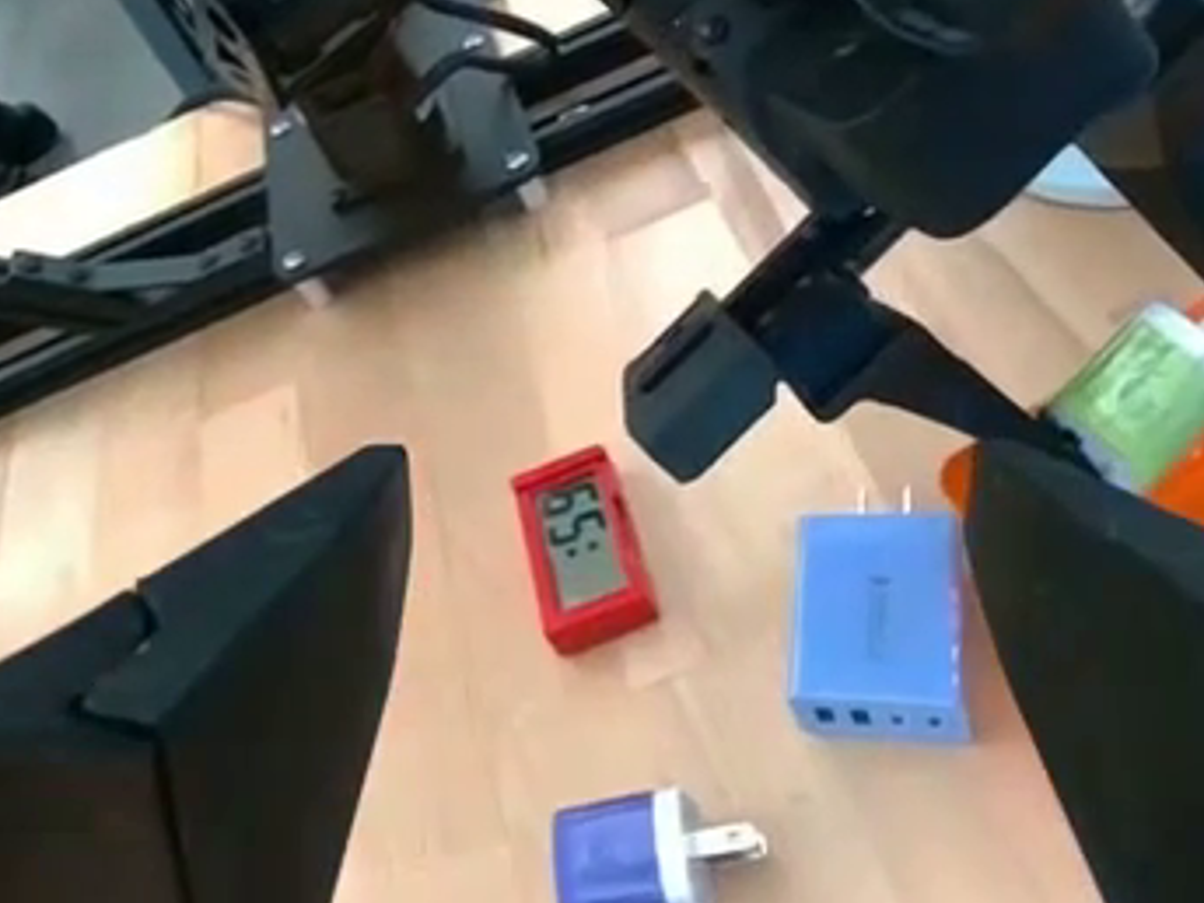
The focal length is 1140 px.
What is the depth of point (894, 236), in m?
0.24
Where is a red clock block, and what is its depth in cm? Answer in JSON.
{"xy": [572, 547], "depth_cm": 36.4}
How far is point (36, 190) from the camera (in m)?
0.65
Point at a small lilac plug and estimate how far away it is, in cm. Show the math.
Position in the image: (652, 862)
Edge pixels: (555, 872), (767, 845)
Span in pixels = sqrt((767 - 555)^2 + (872 - 845)^2) = 214 px
Actual span: about 5.4 cm
Distance = focal length * actual span / span in pixels = 1140 * 5.4 / 214 = 28.8 cm
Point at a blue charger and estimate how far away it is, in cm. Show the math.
Position in the image: (883, 624)
Edge pixels: (878, 512), (878, 736)
Span in pixels = 736 - 512 = 224 px
Actual span: about 5.9 cm
Distance = focal length * actual span / span in pixels = 1140 * 5.9 / 224 = 30.0 cm
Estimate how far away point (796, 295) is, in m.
0.24
